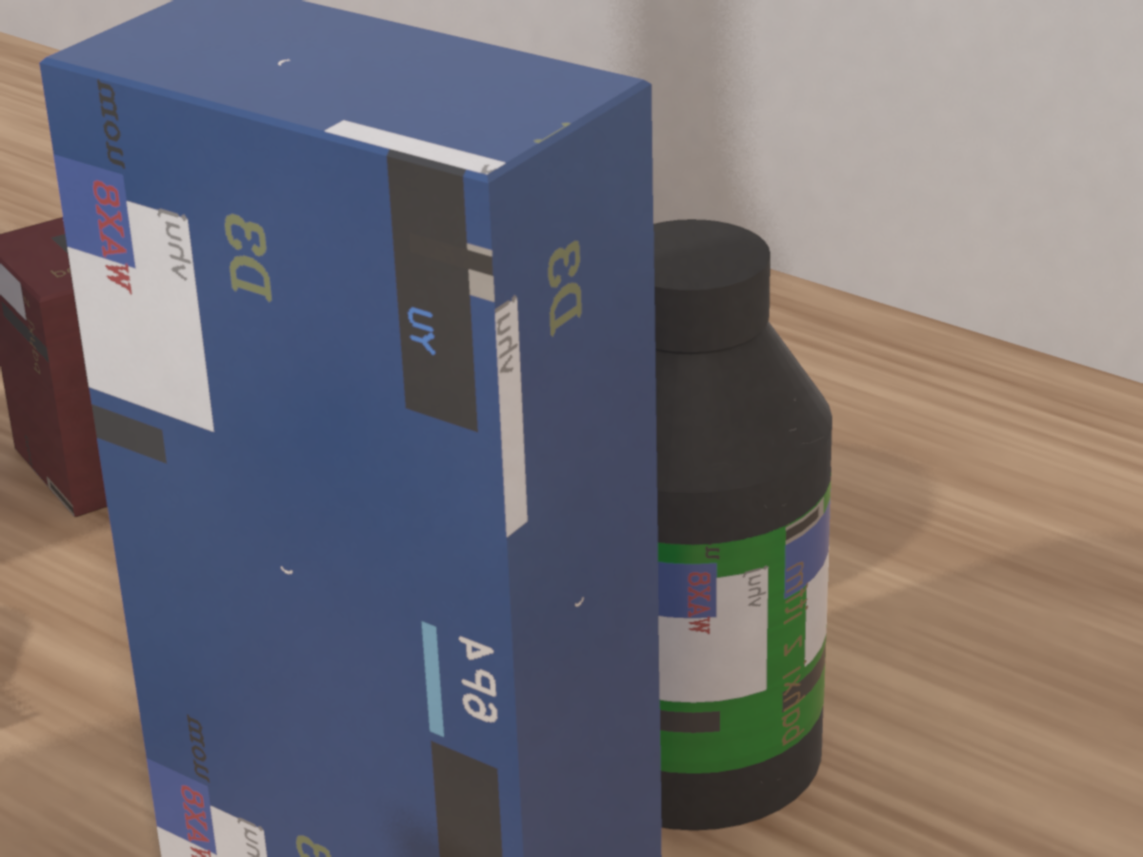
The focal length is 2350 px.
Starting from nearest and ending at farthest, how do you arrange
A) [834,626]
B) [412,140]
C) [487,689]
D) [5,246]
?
[412,140] < [487,689] < [834,626] < [5,246]

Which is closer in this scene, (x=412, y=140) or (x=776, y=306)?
(x=412, y=140)

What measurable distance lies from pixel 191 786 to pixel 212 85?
13.6 cm

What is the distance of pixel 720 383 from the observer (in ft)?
1.439

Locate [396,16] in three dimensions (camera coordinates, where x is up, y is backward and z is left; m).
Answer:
(0.131, -0.749, 0.056)

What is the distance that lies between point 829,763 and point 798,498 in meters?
0.076

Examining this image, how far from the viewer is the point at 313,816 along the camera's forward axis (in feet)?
1.301

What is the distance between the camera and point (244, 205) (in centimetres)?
33.9

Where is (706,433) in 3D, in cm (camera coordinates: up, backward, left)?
(-0.1, -43.8, -2.5)

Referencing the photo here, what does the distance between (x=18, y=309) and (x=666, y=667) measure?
0.676ft

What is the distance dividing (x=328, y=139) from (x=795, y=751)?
0.205 meters

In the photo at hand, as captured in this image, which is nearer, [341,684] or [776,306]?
[341,684]

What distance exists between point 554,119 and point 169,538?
107 mm

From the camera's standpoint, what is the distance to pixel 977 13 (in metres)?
0.614

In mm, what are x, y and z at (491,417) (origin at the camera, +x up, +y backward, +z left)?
(2, -329, 11)

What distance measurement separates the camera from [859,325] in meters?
0.664

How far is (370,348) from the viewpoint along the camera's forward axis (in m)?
0.337

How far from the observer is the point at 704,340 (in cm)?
43.6

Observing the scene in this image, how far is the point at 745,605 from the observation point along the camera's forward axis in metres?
0.452

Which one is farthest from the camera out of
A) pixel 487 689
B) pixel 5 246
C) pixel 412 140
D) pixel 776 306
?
pixel 776 306

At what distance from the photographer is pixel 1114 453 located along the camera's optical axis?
1.969 ft

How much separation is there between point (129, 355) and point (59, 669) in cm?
18.2
